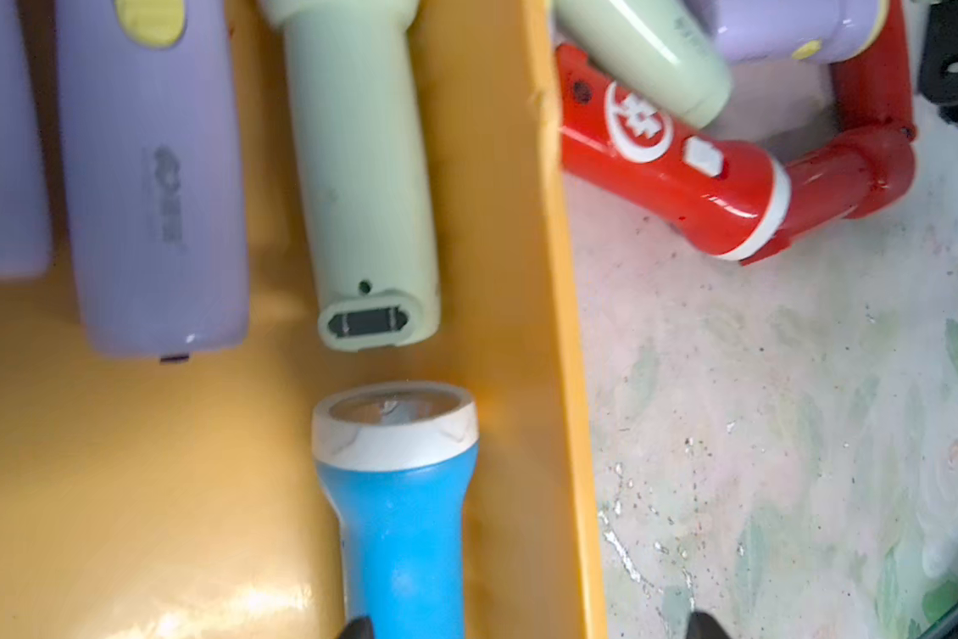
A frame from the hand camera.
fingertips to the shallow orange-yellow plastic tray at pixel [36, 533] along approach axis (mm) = 41
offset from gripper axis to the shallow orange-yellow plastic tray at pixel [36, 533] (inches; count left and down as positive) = (5, 1)
